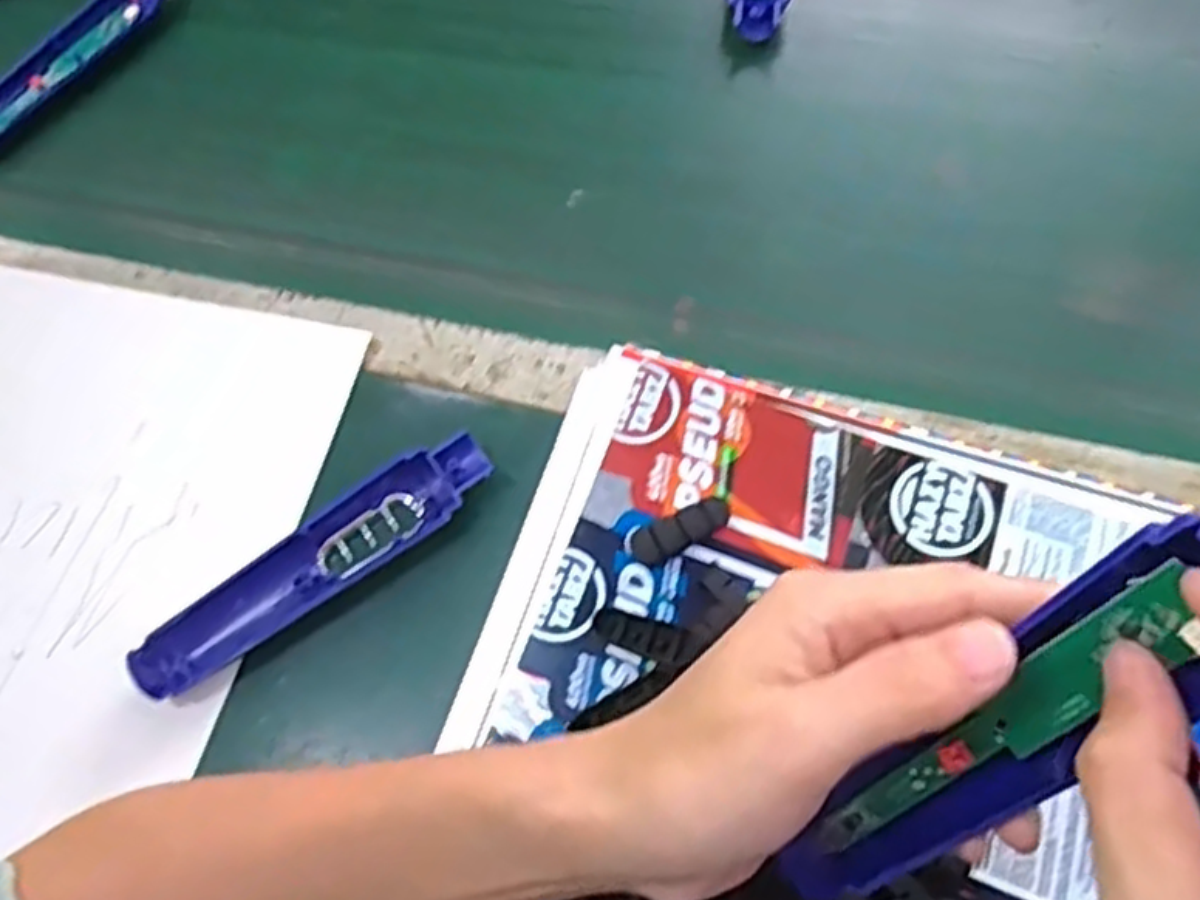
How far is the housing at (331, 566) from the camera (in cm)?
43.5
